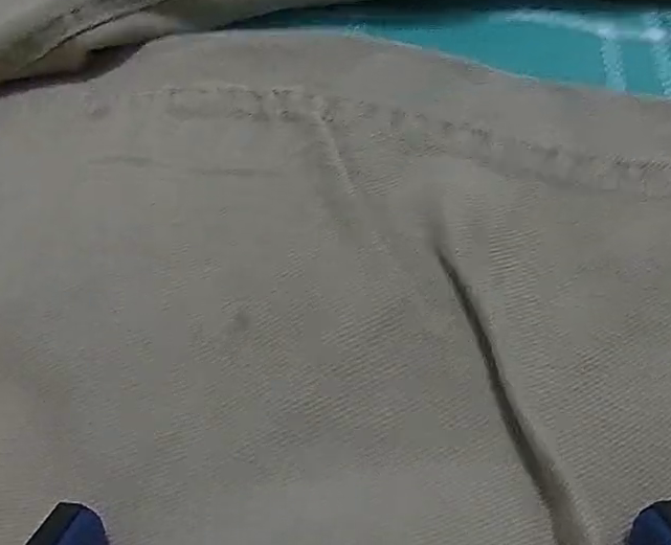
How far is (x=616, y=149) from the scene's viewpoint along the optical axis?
154 mm

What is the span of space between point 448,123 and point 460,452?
0.089 m

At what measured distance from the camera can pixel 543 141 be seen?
15.8 centimetres

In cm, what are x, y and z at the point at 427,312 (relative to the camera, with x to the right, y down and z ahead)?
(1.9, 0.8, 13.3)

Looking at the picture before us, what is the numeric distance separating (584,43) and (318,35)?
0.280 feet

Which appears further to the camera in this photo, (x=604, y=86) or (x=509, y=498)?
(x=604, y=86)

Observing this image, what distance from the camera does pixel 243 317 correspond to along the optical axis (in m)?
0.138

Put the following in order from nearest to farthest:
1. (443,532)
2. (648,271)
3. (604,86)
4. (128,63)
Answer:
(443,532) → (648,271) → (604,86) → (128,63)

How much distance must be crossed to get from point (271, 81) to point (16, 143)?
88 mm

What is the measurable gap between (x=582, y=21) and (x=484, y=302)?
0.122 m

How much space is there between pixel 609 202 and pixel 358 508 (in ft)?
0.302

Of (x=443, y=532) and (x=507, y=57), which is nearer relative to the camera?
(x=443, y=532)

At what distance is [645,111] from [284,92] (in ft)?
0.339

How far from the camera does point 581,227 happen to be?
0.140 m

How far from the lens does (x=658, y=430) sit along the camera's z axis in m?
0.108

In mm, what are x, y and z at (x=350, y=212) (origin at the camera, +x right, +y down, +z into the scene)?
(3, -14, 151)

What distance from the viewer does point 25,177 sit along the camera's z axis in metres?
0.180

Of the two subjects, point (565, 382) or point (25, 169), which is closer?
point (565, 382)

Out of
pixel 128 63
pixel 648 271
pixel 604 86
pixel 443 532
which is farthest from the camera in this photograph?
pixel 128 63

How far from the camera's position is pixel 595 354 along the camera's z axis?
121 mm

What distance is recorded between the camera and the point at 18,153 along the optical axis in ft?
0.621

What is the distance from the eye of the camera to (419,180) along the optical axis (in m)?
0.155

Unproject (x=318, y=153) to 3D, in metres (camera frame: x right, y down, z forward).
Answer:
(-0.004, -0.031, 0.165)
